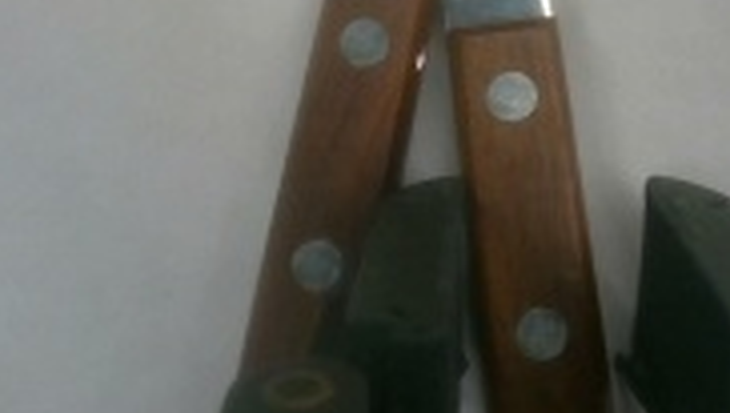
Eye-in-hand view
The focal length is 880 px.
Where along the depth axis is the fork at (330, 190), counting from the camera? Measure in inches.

3.8 in

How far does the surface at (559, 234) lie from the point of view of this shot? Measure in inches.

3.4 in

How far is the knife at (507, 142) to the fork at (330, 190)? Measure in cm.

2.0 cm

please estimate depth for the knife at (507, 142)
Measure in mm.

89 mm

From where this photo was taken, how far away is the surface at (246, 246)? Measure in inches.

4.6 in

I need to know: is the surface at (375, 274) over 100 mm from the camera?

no

